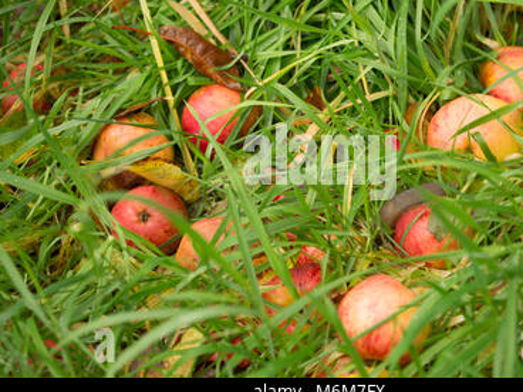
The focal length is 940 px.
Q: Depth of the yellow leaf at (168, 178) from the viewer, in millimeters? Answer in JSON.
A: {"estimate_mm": 702}
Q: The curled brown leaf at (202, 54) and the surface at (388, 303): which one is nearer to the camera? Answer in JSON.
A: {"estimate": "surface at (388, 303)"}
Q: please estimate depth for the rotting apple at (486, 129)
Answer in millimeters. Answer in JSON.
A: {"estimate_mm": 675}
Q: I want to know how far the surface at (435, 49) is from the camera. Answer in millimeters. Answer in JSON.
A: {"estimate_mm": 744}
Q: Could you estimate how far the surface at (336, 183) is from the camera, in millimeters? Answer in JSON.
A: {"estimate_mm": 673}
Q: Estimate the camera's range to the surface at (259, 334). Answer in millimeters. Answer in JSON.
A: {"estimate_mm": 575}
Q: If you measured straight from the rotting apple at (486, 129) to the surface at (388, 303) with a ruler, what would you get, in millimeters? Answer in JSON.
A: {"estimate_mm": 160}
